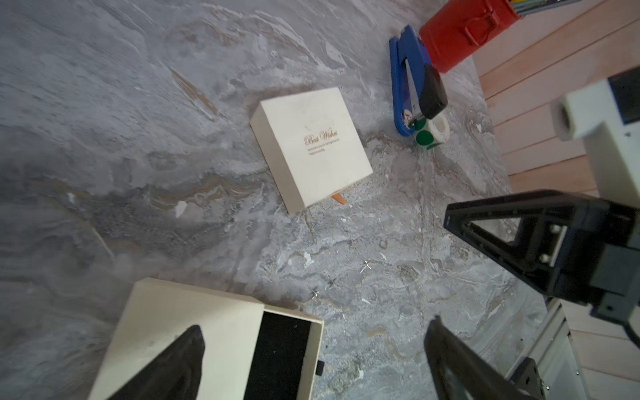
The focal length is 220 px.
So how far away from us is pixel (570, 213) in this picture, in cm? around 15.1 cm
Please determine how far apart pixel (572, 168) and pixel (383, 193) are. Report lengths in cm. around 47.4 cm
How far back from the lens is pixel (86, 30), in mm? around 164 mm
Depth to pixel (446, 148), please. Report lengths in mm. around 374 mm
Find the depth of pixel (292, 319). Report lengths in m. around 0.184 m
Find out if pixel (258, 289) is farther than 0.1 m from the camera yes
